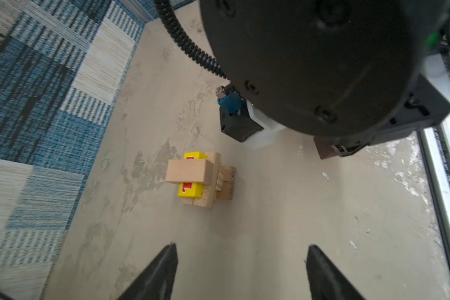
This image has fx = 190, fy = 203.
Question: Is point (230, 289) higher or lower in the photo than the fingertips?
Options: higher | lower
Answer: lower

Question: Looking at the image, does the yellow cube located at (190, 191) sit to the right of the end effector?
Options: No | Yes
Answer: No

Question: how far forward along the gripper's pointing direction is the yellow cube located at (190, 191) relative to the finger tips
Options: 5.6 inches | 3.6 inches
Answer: 5.6 inches

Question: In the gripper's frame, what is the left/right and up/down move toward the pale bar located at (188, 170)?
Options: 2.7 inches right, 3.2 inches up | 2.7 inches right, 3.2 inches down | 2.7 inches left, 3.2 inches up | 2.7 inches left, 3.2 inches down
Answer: 2.7 inches left, 3.2 inches down

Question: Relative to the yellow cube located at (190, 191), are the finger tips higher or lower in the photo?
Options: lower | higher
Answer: lower

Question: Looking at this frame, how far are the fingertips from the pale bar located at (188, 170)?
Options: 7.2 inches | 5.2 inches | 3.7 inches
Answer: 7.2 inches

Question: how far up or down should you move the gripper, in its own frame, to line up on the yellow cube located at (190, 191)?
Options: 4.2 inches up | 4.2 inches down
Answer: 4.2 inches down

